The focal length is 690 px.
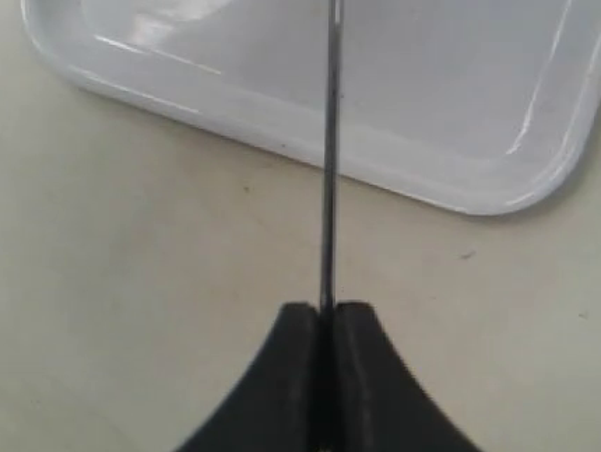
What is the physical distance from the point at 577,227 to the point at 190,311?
0.419ft

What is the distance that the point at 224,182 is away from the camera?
0.759 ft

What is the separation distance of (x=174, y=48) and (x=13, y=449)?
14.7 cm

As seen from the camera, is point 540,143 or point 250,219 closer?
point 540,143

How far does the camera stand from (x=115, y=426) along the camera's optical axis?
241 mm

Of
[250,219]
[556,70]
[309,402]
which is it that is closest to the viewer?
[309,402]

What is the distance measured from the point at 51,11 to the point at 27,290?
96mm

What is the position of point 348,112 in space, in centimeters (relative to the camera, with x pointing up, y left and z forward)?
(3.7, -1.6, 22.1)

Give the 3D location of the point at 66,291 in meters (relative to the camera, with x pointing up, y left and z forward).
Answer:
(-0.022, 0.080, 0.243)

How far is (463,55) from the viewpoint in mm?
214

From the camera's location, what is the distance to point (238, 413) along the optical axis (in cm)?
8.4

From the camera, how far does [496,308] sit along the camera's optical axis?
21.7cm

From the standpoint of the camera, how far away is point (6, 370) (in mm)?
248

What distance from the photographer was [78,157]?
240 mm

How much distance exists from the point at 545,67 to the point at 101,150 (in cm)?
14.9

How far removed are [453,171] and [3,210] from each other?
155 millimetres

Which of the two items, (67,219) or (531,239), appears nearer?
(531,239)

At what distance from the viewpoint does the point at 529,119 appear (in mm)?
210

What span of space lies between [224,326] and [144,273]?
3.3 centimetres

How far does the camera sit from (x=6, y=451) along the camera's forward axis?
0.818 feet

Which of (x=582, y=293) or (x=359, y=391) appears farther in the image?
(x=582, y=293)

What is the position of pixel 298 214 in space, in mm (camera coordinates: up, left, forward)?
(4, 1, 227)

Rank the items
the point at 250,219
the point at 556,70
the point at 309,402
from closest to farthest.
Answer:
the point at 309,402, the point at 556,70, the point at 250,219
